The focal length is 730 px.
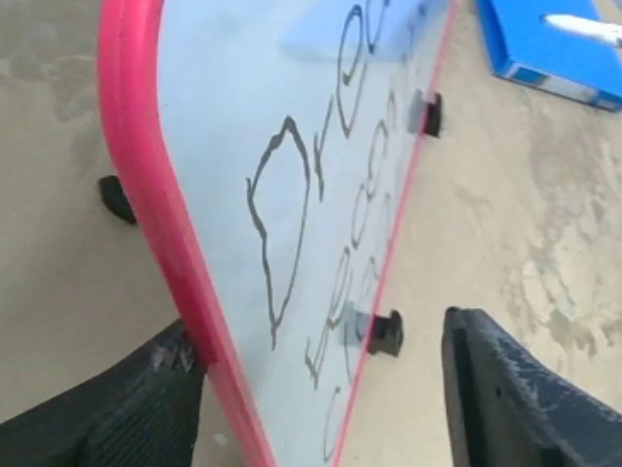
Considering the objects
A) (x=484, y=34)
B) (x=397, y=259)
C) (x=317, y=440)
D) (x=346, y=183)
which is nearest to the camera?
(x=346, y=183)

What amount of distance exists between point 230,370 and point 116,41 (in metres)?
0.083

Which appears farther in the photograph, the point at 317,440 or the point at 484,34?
the point at 484,34

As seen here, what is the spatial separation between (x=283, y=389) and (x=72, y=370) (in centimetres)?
14.5

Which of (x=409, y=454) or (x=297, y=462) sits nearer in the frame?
(x=297, y=462)

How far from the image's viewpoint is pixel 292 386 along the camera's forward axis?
8.64 inches

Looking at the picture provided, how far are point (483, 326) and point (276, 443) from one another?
9.7 centimetres

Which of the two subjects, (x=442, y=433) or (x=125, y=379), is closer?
(x=125, y=379)

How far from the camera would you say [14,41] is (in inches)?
14.22

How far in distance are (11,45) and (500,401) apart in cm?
32.5

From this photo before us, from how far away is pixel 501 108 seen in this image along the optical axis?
551 mm

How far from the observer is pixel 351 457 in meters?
0.374

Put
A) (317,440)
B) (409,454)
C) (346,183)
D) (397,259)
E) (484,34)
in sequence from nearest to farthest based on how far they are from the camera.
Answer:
(346,183) < (317,440) < (409,454) < (397,259) < (484,34)

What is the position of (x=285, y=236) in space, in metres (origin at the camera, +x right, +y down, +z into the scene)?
(-0.006, 0.000, 0.182)

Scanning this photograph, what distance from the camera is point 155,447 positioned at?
112 mm

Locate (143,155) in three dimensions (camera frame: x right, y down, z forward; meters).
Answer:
(-0.023, -0.011, 0.104)

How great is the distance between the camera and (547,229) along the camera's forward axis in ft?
1.730

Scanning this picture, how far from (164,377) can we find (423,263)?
34.6 cm

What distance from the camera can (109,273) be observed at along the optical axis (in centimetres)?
34.4

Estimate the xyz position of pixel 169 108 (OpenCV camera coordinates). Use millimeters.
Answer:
(-20, -18, 106)

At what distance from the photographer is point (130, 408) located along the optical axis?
101 mm

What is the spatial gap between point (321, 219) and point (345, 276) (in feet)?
0.206

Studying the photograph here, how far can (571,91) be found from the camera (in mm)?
601
